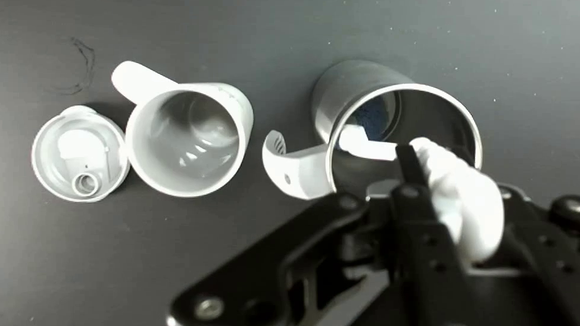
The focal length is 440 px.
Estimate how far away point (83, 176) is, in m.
0.42
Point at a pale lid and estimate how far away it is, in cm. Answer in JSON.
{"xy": [80, 148], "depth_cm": 42.3}
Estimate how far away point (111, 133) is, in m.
0.43
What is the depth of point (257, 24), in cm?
43.3
